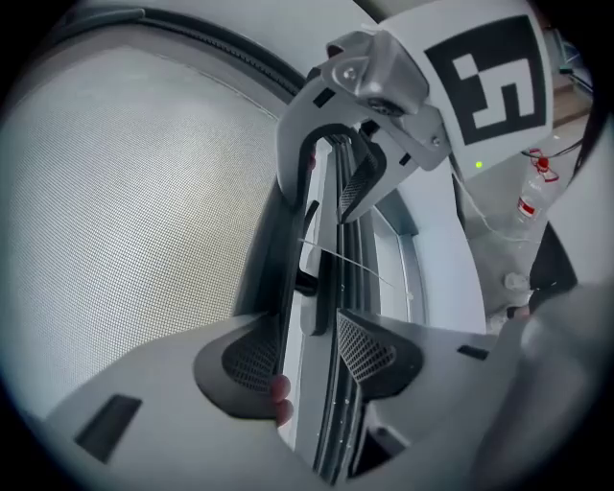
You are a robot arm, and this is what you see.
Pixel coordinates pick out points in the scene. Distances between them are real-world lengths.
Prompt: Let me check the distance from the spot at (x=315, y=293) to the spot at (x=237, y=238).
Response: 11.7 centimetres

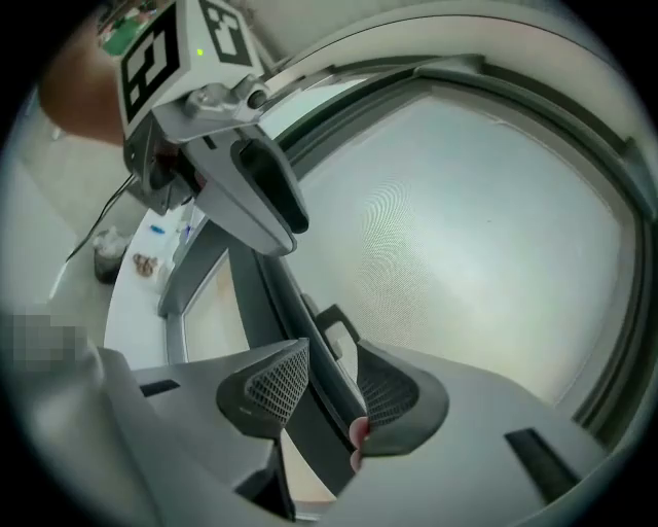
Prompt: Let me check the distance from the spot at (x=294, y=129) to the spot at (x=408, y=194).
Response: 36.0 centimetres

